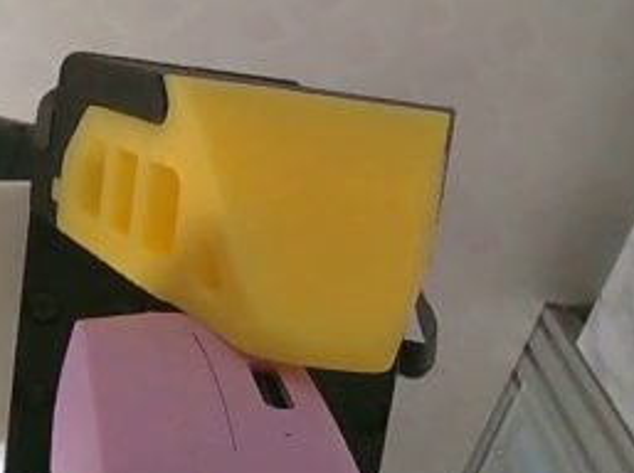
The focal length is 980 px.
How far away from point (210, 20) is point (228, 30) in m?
0.014

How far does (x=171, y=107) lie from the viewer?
0.364 feet

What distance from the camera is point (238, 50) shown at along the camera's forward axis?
2.298ft

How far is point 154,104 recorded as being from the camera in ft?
0.378

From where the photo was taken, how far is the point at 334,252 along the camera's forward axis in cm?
10.1

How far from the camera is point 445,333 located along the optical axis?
0.853m

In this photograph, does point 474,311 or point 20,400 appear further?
point 474,311

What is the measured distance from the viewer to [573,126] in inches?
30.50

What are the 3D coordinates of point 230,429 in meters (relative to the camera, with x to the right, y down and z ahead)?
(-0.008, 0.017, 0.084)

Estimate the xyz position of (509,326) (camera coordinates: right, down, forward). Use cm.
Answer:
(16.5, 7.8, 85.8)

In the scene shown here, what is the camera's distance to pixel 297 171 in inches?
4.06

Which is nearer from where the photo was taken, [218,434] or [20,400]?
[218,434]

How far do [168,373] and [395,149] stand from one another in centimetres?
3.6

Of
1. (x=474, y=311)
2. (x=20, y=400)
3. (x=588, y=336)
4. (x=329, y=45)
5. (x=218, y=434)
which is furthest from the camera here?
(x=474, y=311)

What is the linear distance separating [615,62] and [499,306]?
223 millimetres

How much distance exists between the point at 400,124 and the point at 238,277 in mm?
25

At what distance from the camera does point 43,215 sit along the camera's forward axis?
0.556ft

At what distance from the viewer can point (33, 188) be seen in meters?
0.170

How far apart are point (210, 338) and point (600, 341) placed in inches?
27.68

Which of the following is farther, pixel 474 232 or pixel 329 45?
pixel 474 232

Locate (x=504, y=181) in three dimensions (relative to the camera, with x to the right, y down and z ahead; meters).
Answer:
(0.147, -0.043, 0.788)

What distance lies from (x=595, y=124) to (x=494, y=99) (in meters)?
0.086

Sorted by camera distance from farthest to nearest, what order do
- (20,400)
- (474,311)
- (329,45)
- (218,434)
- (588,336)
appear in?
(474,311) > (588,336) > (329,45) > (20,400) > (218,434)
